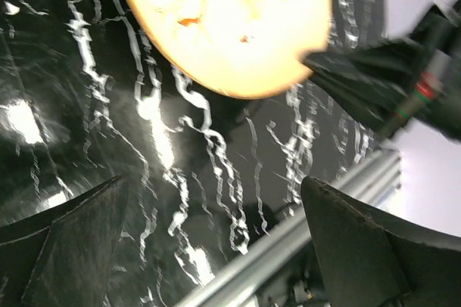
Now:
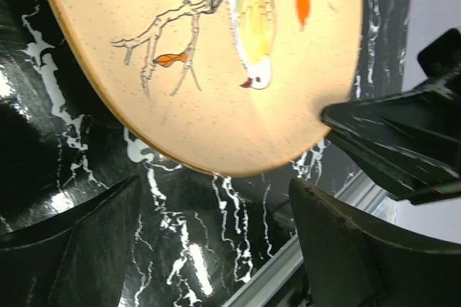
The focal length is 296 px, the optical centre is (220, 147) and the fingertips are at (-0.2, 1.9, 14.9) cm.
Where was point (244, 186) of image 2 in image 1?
[237, 159]
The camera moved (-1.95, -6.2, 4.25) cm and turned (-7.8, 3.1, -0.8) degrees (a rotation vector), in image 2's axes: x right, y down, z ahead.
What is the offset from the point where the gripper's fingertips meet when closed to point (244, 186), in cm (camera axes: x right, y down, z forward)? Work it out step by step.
Same point in image 1: (237, 159)
Lens distortion: small
Corrected for the turn = (237, 159) rotated by (7.8, -3.1, 0.8) degrees = (221, 119)
Shift in y = 119 - 186 = -67 px
Pixels from centre = 119 - 147 = -28 px
Depth = (focal length · move down - pixels from centre · move ahead) / shift = (296 · (-6.2) - (-28) · 4.25) / (-67) = (-1835.2 - (-119)) / (-67) = -1716.2 / (-67) = 25.6 cm
Right of the camera = (x - centre x) · depth / focal length = (244 - 220) · 25.6 / 296 = 2.1 cm
Down from the camera = (y - centre y) · depth / focal length = (186 - 147) · 25.6 / 296 = 3.4 cm
From the fingertips = (right, down, depth) - fingertips = (2.1, 3.4, 25.6) - (-0.2, 1.9, 14.9) = (2.3, 1.5, 10.7) cm
Between the fingers? no
